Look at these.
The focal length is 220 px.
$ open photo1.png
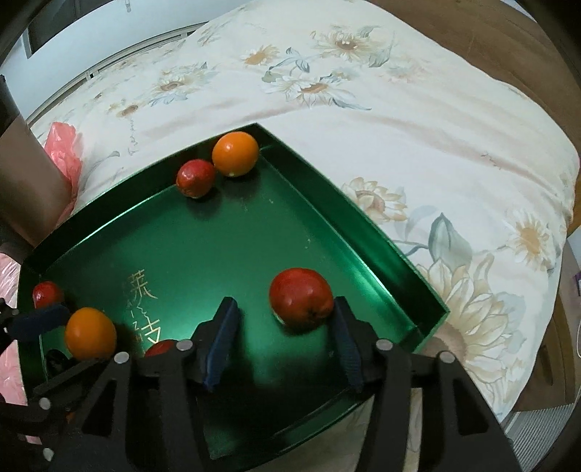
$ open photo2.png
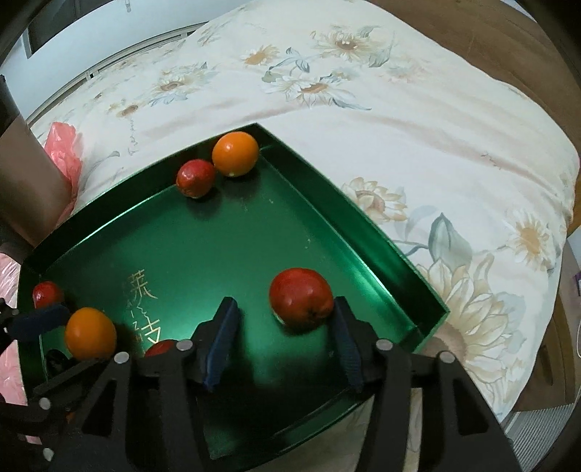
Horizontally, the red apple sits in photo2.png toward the left.
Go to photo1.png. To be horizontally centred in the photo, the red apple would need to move right.
